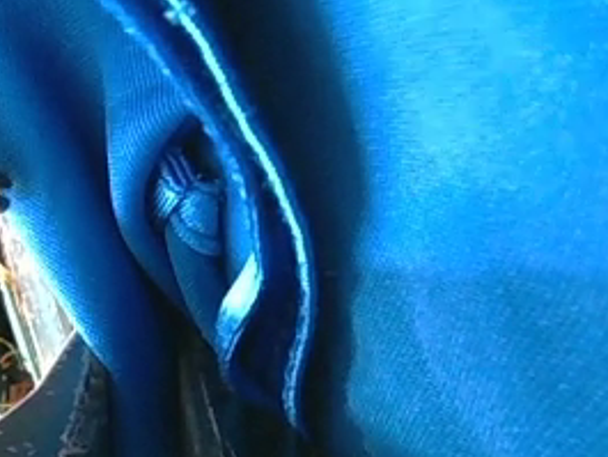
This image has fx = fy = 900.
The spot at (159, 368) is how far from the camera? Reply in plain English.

The depth is 123 mm.

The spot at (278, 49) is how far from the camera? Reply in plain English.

The depth is 90 mm.

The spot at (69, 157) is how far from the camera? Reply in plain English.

The depth is 116 mm.

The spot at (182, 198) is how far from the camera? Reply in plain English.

The depth is 112 mm.

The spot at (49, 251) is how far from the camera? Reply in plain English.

The depth is 115 mm.

